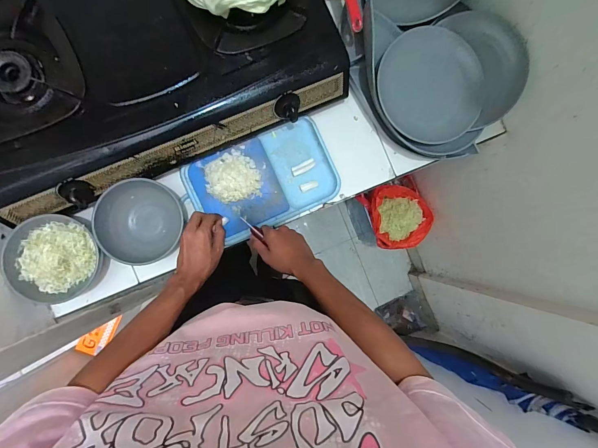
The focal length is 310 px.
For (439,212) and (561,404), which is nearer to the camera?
(561,404)

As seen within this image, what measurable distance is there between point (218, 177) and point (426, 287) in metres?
1.162

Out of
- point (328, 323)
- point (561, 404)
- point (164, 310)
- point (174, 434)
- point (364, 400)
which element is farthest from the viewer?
point (561, 404)

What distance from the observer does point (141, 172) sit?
0.599 metres

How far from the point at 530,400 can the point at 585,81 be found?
778 millimetres

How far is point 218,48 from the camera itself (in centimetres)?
56.5

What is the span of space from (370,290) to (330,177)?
985 mm

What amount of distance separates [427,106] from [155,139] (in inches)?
21.65

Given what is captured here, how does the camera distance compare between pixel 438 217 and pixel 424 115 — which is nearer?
pixel 424 115

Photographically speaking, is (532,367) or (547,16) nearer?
(547,16)

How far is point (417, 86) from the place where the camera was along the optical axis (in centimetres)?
65.7

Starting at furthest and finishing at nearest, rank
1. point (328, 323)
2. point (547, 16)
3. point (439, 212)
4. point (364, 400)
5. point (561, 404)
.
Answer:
point (439, 212) → point (561, 404) → point (547, 16) → point (328, 323) → point (364, 400)

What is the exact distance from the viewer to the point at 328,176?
0.691 m

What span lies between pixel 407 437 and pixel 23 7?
0.818 metres

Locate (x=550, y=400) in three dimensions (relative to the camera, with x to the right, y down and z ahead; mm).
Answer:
(635, 445, 791)

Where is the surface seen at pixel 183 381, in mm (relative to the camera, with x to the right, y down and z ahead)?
(-119, 163, 323)

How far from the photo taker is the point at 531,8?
0.604m

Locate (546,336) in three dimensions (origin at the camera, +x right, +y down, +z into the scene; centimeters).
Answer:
(65.6, 29.7, 83.0)

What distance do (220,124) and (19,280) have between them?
47.3cm

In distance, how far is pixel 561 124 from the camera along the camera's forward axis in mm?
659

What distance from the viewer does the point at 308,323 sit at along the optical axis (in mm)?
403

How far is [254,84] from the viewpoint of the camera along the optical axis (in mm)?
574

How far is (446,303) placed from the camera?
1308 millimetres
